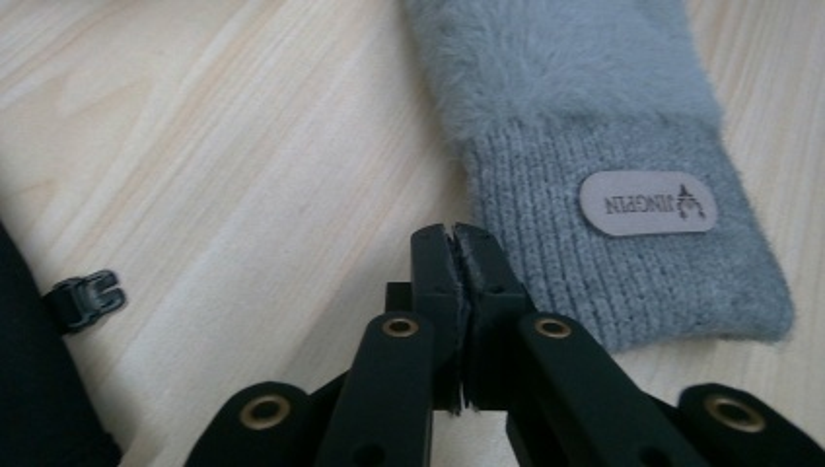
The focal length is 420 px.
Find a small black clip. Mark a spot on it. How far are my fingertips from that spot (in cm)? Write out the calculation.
Where the fingertips would meet: at (448, 261), depth ≈ 11.4 cm
Small black clip: at (84, 296), depth ≈ 10.8 cm
Ahead = object depth − fingertip depth = 10.8 − 11.4 = -0.6 cm
Right of the fingertips ≈ -9.4 cm
Down from the fingertips ≈ 0.9 cm
Total distance = √(ahead² + right² + down²) = √((-0.6)² + (-9.4)² + 0.9²) = 9.5 cm
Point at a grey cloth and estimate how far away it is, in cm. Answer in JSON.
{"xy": [571, 88], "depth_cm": 12.8}
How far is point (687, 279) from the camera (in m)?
0.111
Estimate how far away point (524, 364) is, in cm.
6.9
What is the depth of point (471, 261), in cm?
8.8
